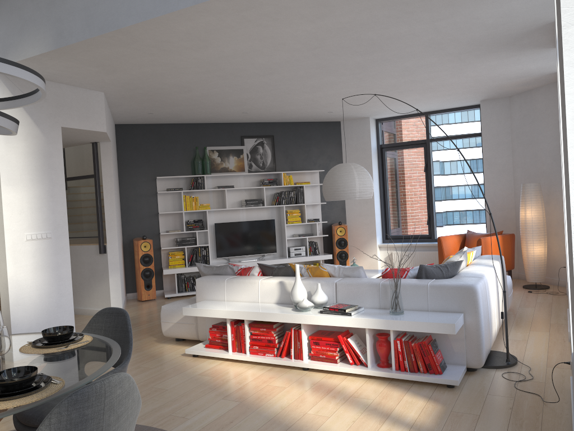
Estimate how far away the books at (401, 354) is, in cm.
400.0
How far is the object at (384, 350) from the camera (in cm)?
408.1
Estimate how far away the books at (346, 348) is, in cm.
424.6
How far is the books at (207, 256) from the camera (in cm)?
873.6
